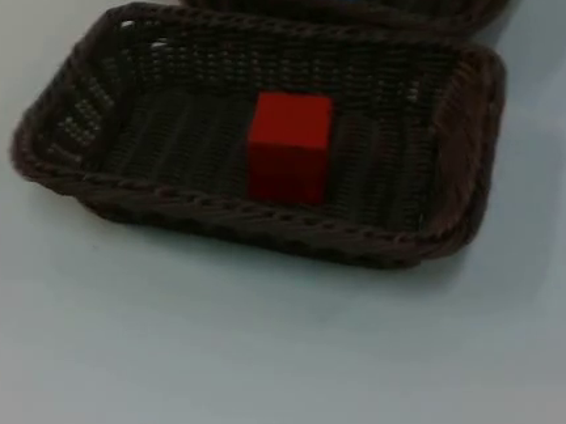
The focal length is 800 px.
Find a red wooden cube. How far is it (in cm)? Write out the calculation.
Location: (291, 126)
Endpoints: (283, 201), (292, 94)
Apparent size = sqrt((292 - 283)^2 + (201 - 94)^2) = 107 px
Physical size ≈ 6.9 cm
Depth = focal length * physical size / apparent size = 800 * 6.9 / 107 = 51.6 cm
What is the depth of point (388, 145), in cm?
55.0
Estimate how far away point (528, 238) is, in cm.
50.6
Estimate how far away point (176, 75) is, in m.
0.61
